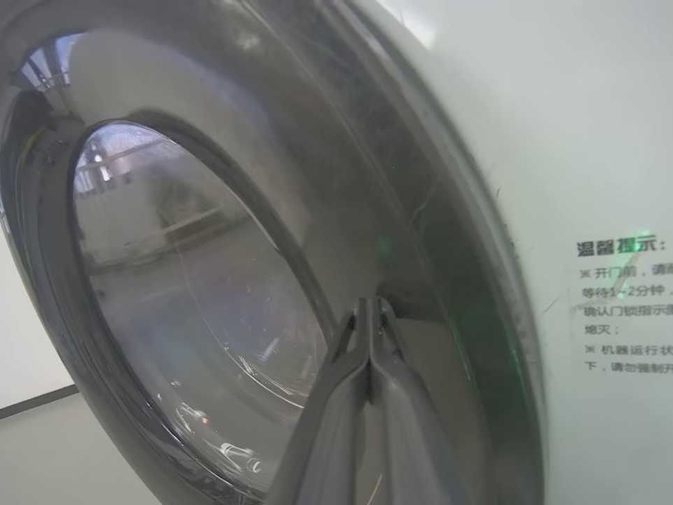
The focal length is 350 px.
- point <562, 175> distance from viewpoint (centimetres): 8
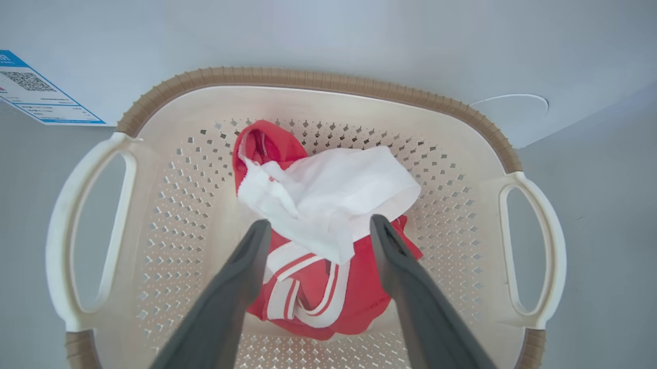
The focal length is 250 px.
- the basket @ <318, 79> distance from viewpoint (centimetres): 18
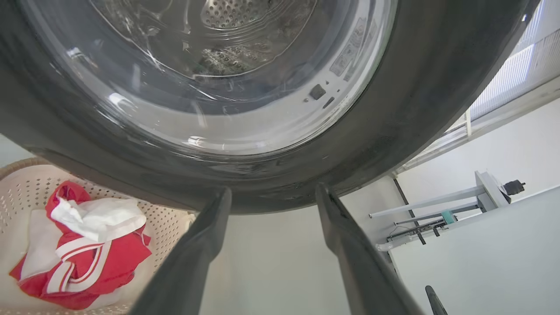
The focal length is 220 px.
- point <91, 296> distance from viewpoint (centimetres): 31
